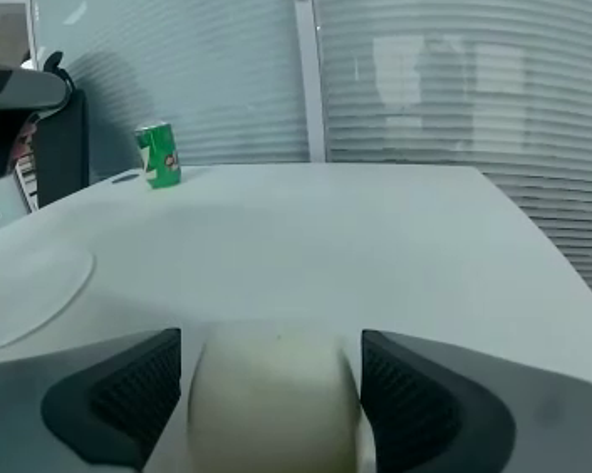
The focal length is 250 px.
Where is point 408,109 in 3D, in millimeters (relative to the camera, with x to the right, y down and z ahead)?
(209, -226, 411)

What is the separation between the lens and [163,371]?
0.073 metres

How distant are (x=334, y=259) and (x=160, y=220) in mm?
217

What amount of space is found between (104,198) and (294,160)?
39.0 centimetres

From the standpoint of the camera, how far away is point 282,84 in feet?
1.486

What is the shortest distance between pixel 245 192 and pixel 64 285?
24.4 centimetres

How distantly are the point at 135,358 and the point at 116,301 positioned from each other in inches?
5.31

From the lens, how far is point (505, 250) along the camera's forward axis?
17.8 centimetres

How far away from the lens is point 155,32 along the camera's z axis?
0.448 metres

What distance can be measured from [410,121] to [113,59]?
79.5 centimetres

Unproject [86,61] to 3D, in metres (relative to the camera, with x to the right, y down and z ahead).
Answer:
(-0.661, -0.547, 0.531)

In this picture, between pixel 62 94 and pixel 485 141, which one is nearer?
pixel 485 141

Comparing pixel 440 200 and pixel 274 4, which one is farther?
pixel 274 4

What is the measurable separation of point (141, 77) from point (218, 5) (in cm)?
29.3

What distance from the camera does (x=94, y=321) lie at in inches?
5.65

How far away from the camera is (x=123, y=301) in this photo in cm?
16.2

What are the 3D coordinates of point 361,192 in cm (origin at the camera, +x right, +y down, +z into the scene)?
(8.2, -5.4, 30.7)

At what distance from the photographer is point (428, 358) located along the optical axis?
62mm

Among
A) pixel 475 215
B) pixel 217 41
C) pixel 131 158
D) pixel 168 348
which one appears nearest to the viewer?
pixel 168 348

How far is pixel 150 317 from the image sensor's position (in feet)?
0.487

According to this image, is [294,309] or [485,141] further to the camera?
[485,141]

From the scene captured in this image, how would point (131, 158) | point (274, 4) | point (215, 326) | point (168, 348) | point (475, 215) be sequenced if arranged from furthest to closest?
point (131, 158) → point (274, 4) → point (475, 215) → point (215, 326) → point (168, 348)

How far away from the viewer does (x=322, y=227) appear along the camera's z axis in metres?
0.240
